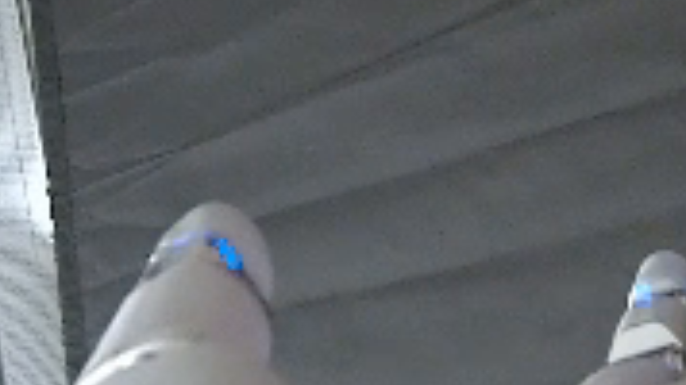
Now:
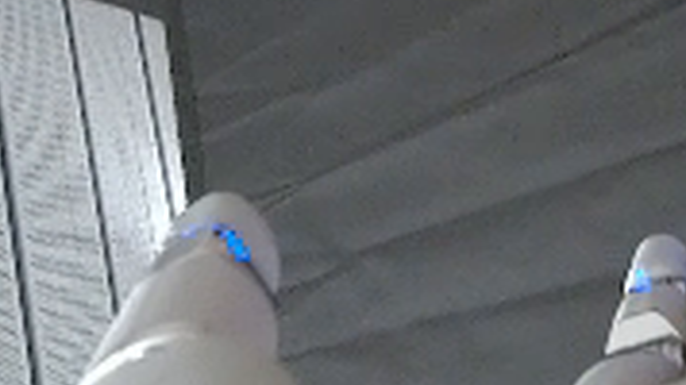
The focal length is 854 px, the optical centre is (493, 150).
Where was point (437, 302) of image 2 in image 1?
[314, 283]
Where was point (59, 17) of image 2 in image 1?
out of view
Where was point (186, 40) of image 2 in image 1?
out of view
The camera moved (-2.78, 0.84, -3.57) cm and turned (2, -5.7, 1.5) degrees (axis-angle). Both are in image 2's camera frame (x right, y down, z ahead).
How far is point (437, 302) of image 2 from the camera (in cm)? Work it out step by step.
In image 1: (314, 283)
Lens distortion: small, but non-square pixels can throw off triangulation
Depth by eye ~ 81.7 cm
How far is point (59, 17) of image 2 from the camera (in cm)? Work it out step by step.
In image 1: out of view, so can't triangulate
Depth by eye ~ 181.3 cm
